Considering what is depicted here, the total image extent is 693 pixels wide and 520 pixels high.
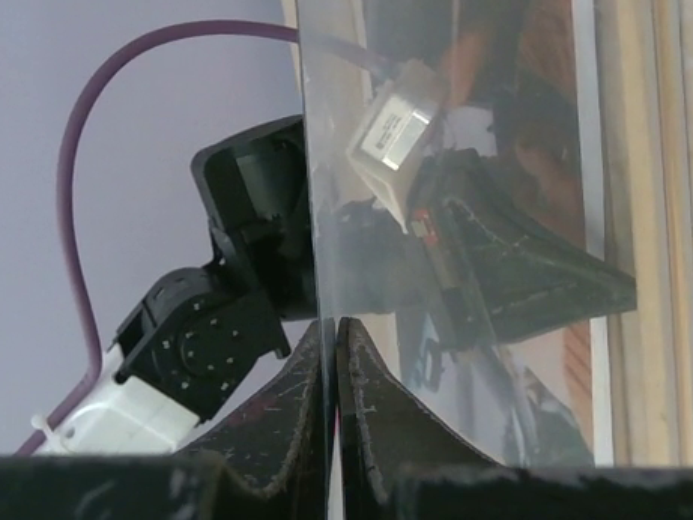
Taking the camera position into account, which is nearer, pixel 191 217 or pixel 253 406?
pixel 253 406

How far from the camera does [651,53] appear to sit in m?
0.322

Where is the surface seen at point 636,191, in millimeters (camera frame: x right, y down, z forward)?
(157, -37, 347)

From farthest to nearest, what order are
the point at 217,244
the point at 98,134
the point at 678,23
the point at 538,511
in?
the point at 98,134 → the point at 217,244 → the point at 678,23 → the point at 538,511

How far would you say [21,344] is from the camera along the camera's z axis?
70.2 centimetres

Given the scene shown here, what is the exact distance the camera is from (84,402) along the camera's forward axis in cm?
34.6

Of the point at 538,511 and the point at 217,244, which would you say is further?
the point at 217,244

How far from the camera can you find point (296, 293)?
1.217 ft

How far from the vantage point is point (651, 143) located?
33.1cm

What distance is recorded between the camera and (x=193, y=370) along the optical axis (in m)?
0.346

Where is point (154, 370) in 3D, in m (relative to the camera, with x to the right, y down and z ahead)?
(-0.100, 0.057, 0.342)

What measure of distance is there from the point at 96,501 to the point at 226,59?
2.720ft

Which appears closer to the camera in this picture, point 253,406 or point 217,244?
point 253,406

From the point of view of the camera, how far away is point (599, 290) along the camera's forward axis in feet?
1.176

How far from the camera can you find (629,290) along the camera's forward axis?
1.169 feet

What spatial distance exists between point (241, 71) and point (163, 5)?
121 millimetres

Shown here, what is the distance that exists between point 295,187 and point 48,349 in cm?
48.3

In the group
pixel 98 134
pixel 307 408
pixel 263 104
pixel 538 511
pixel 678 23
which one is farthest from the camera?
pixel 263 104

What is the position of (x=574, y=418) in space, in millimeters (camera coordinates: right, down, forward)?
(148, 102, 420)

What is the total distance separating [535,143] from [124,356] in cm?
26.7

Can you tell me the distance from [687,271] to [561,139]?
0.338ft

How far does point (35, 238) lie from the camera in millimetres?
715
